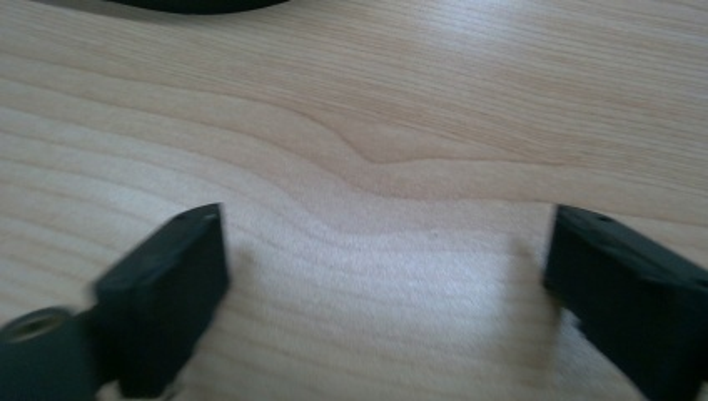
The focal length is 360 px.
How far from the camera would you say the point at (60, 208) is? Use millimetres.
I'd estimate 110 mm.
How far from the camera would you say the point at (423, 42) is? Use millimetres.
I'd estimate 136 mm.
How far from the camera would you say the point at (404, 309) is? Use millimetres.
I'd estimate 97 mm.
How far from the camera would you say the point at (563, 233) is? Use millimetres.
I'd estimate 79 mm.
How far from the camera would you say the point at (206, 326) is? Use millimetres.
I'd estimate 77 mm.
